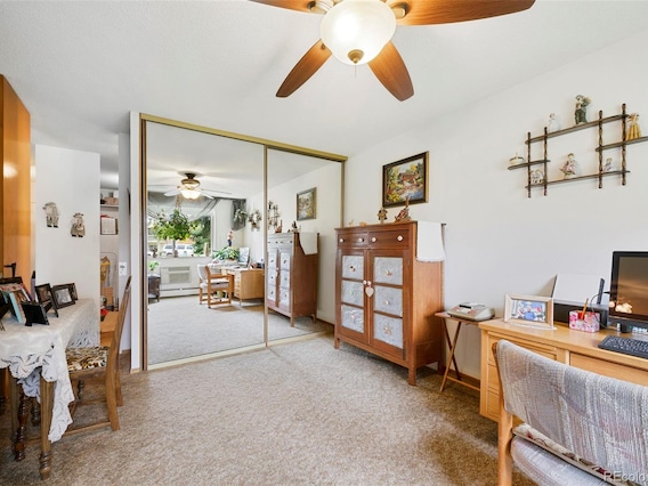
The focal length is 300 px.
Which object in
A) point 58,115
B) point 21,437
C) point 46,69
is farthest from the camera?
point 58,115

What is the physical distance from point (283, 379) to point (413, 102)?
270 centimetres

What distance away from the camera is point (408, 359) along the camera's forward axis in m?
2.70

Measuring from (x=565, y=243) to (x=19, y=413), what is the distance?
3645 millimetres

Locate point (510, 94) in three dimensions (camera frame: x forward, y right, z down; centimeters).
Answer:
(246, 147, -118)

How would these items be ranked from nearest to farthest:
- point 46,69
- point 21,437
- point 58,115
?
point 21,437
point 46,69
point 58,115

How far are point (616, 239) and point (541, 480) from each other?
1622 mm

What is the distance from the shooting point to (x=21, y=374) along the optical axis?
1483 mm

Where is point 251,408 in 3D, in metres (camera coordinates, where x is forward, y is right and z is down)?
(2.21, -0.54, 1.22)

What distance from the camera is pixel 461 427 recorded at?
2045 mm

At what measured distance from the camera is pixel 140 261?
2799 millimetres

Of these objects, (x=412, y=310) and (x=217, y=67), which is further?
(x=412, y=310)

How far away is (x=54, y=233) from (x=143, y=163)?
4.36ft

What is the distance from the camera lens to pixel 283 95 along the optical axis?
6.24 ft

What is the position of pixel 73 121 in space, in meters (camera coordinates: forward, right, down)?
(2.96, -2.53, -1.23)

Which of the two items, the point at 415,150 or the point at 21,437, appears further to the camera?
the point at 415,150

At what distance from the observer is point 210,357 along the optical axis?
3176mm

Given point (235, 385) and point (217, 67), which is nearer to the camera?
point (217, 67)

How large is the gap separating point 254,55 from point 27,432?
2.82 meters

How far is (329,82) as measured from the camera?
7.54ft

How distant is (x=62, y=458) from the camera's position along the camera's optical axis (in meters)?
1.65

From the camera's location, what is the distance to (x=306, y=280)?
4.38 meters

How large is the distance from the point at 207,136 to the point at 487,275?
10.1 ft
